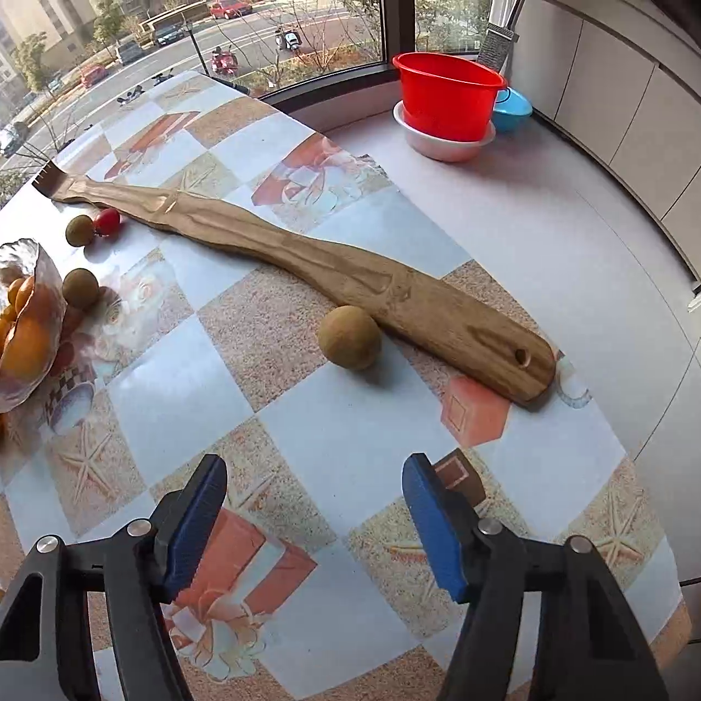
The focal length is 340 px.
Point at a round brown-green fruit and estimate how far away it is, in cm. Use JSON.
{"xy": [350, 338], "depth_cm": 12.6}
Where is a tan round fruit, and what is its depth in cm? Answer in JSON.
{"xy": [79, 231], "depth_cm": 18.6}
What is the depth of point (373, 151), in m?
0.886
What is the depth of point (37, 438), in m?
0.161
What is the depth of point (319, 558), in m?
0.123
